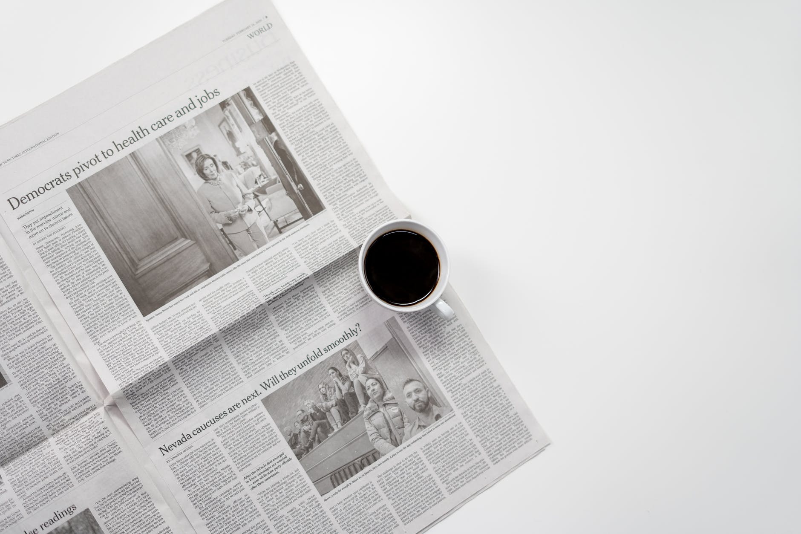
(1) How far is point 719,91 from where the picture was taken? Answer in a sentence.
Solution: Point 719,91 sits 538 mm from the camera.
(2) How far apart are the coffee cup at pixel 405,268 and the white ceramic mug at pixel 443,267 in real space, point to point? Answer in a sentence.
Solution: Measured in 3D, the distance from the coffee cup at pixel 405,268 to the white ceramic mug at pixel 443,267 is 32 mm.
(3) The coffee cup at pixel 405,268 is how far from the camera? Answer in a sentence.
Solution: From where the picture was taken, the coffee cup at pixel 405,268 is about 481 mm away.
